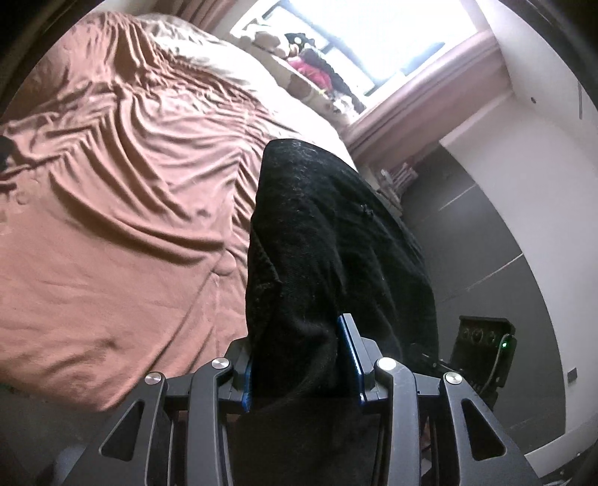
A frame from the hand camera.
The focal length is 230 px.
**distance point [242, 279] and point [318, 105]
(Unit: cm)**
161.1 cm

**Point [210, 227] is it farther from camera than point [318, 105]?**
No

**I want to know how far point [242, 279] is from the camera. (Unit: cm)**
38.8 cm

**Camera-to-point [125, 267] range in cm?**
23.8 cm

